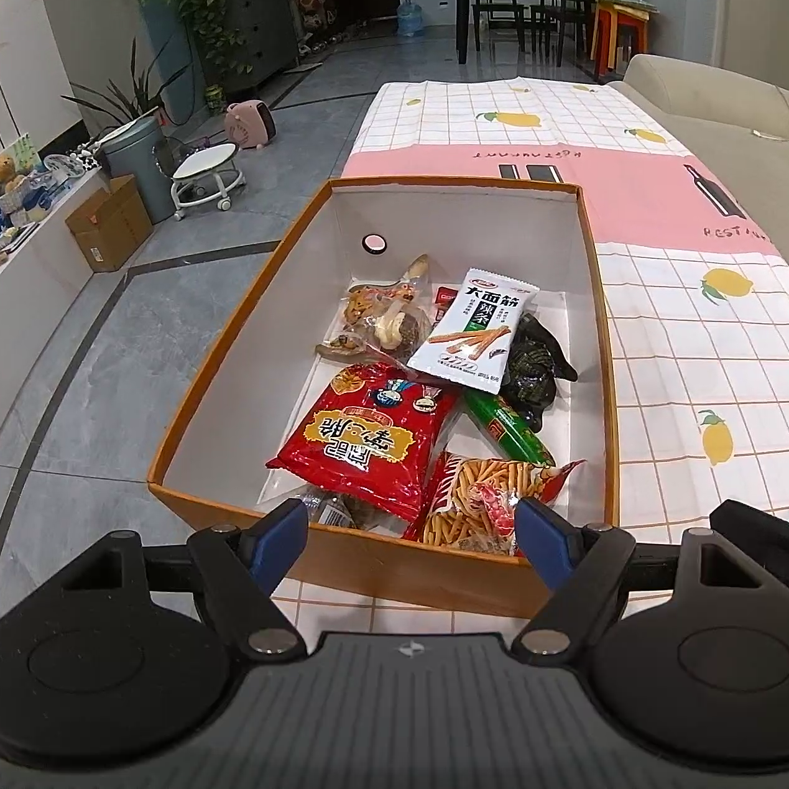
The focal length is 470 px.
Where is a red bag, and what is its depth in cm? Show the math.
Position in the image: (365, 442)
Endpoints: (311, 408), (432, 455)
Apparent span = √((432 − 311)² + (455 − 408)²) = 130 px
Actual span ≈ 7.9 cm
Depth = focal length × actual span ÷ apparent span = 470 × 7.9 ÷ 130 = 28.6 cm
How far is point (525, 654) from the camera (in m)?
0.058
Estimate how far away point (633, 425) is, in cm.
31.3
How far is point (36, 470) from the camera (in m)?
0.834
